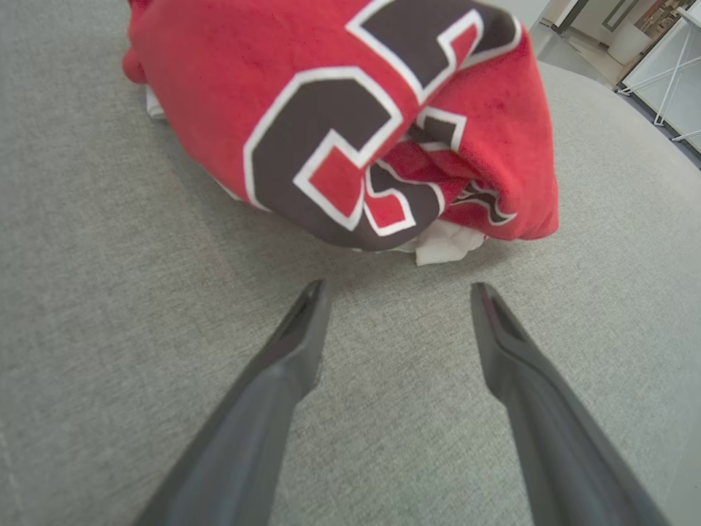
Along the viewing direction, how far away is the point at 363,356?
a: 14.4 centimeters b: 6.8 centimeters
-> a: 14.4 centimeters
How far from the camera would you say the grey seat at 67,292 is?
a: 3.2 centimeters b: 13.6 centimeters c: 6.6 centimeters d: 27.7 centimeters
-> b: 13.6 centimeters
depth check: the point at 595,21 vs the red jersey at 358,124, which is farther
a: the red jersey at 358,124 b: the point at 595,21
-> b: the point at 595,21
Which is the more faraway one, the point at 362,378 or the point at 700,312?
a: the point at 362,378 b: the point at 700,312
-> b: the point at 700,312
Determine whether the point at 126,469 or the point at 682,52 is closer to the camera.
a: the point at 682,52 b: the point at 126,469
-> b: the point at 126,469
Let me know the depth of the point at 639,443.
a: 9.6 centimeters b: 29.3 centimeters c: 51.1 centimeters d: 16.8 centimeters
-> d: 16.8 centimeters
distance the red jersey at 358,124 and the grey seat at 67,292
a: 7.4 centimeters b: 12.0 centimeters
-> b: 12.0 centimeters
